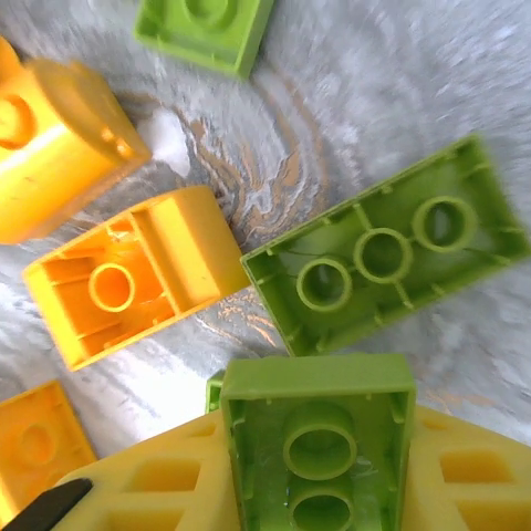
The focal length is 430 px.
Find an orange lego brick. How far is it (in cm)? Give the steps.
Location: (155, 264)
Endpoints: (44, 319), (228, 227)
Span in pixels = √((228 − 44)² + (319 − 227)²) = 206 px
True span ≈ 5.8 cm
Depth = focal length × true span / span in pixels = 430 × 5.8 / 206 = 12.1 cm
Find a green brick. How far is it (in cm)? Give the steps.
Location: (320, 426)
Endpoints: (229, 442), (408, 442)
Span in pixels = 408 − 229 = 179 px
True span ≈ 2.9 cm
Depth = focal length × true span / span in pixels = 430 × 2.9 / 179 = 7.0 cm
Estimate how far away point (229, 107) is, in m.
0.128
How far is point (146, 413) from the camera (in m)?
0.142
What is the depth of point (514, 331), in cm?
12.2
